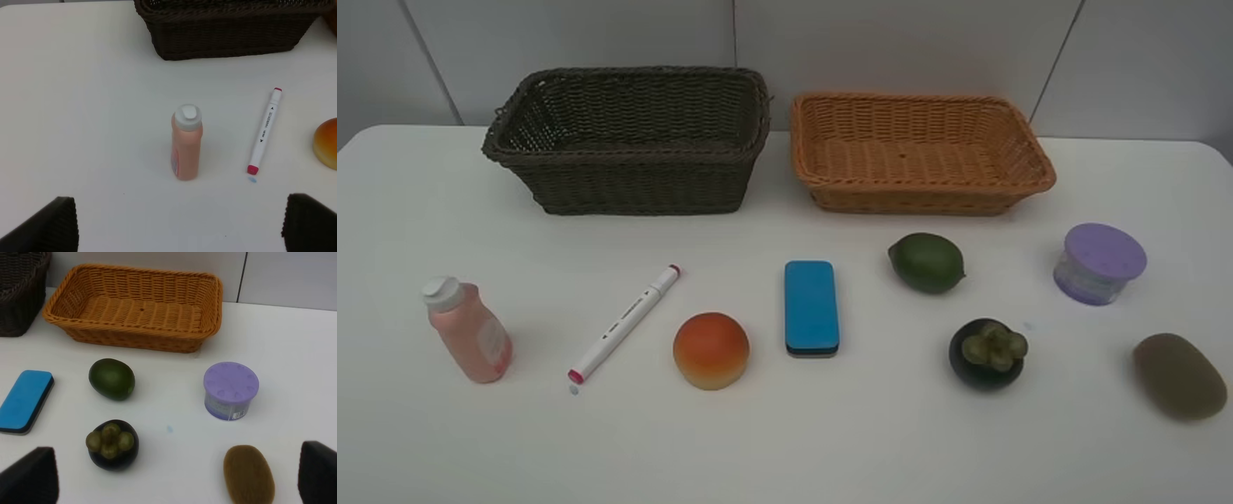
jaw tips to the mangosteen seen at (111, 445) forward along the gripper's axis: 22.0 centimetres
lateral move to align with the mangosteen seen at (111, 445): 6.4 centimetres left
